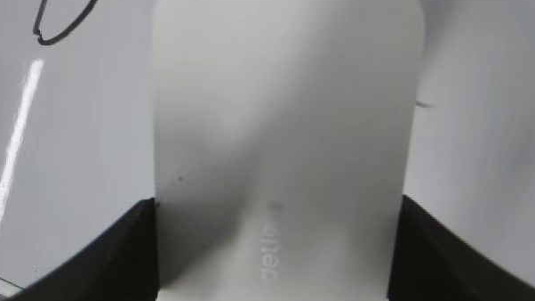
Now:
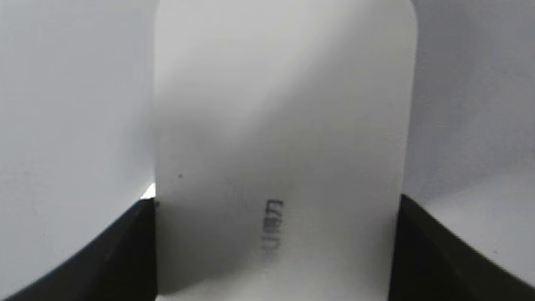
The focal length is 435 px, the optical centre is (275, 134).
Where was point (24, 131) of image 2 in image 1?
out of view
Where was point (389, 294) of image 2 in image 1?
on the gripper
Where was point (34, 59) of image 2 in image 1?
out of view
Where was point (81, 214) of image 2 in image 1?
out of view
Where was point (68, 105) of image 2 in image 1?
out of view
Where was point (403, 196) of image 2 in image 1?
on the gripper
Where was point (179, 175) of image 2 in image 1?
moved
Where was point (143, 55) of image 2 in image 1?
out of view
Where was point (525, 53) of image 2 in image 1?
out of view
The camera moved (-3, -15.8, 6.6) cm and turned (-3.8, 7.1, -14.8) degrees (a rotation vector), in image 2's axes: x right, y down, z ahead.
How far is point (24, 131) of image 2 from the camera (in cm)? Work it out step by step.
In image 1: out of view, so can't triangulate
Estimated depth ≈ 14.7 cm
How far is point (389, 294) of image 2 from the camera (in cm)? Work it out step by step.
In image 1: it moves with the camera, so can't triangulate
Estimated depth ≈ 11.2 cm
